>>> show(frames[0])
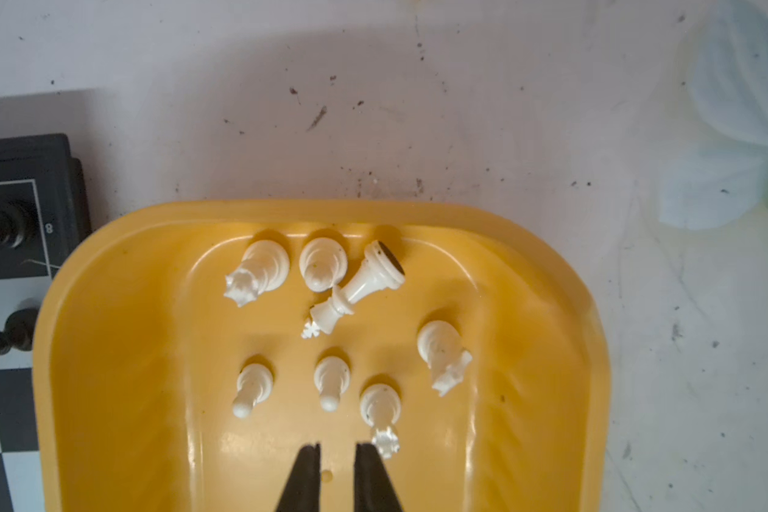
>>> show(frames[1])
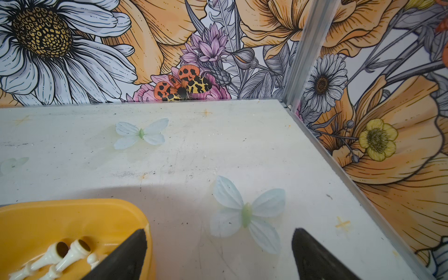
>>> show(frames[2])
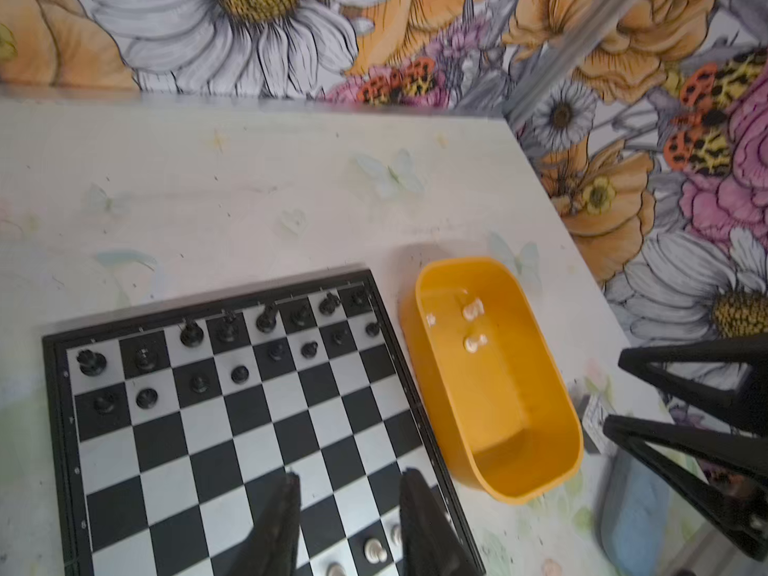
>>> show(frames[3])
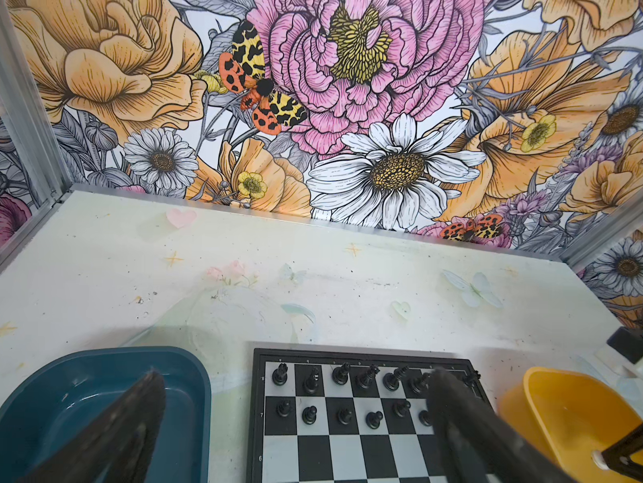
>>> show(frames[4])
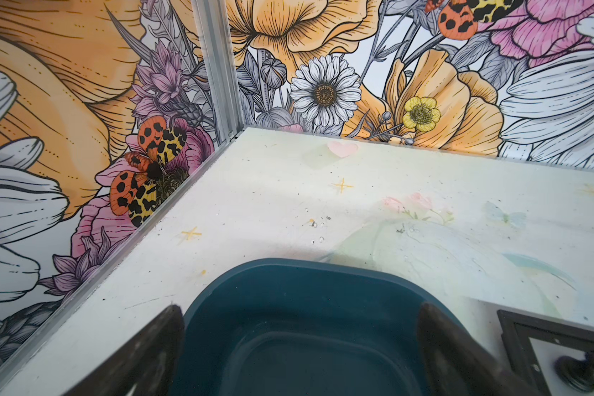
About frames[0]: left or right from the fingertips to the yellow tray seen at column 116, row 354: Left.
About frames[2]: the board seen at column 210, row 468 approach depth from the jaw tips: 14.2 centimeters.
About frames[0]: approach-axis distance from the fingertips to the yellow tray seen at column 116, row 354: 5.2 centimeters.
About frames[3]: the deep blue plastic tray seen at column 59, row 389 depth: 26.1 centimeters.
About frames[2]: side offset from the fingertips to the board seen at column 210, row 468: Left by 11.6 centimeters.
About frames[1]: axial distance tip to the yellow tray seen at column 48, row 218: 4.0 centimeters.
